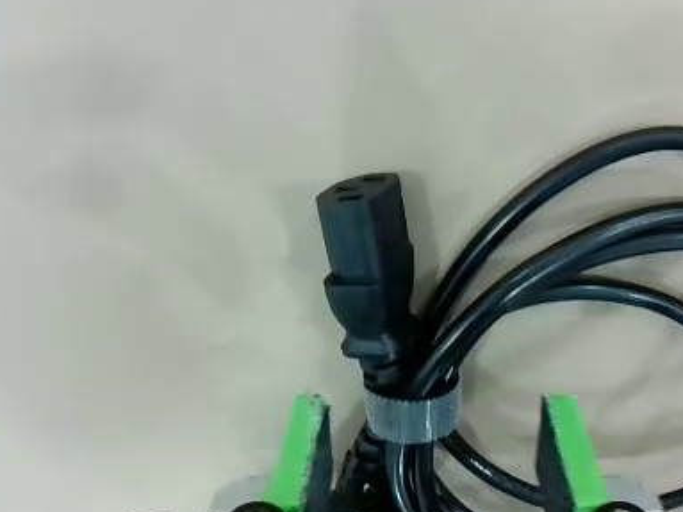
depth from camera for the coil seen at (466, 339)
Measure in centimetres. 15.0
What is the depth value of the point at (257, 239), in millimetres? 173
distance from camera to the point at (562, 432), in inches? 4.8
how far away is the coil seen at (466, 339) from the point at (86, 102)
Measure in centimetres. 11.7
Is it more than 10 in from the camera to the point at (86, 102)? No
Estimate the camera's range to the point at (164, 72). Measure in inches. 6.2
